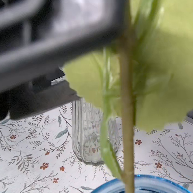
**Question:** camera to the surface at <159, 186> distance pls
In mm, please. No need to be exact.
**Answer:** ~115 millimeters

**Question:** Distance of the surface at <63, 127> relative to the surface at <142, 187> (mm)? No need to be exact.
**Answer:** ~395 millimeters

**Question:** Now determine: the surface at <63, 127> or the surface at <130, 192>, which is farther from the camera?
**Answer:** the surface at <63, 127>

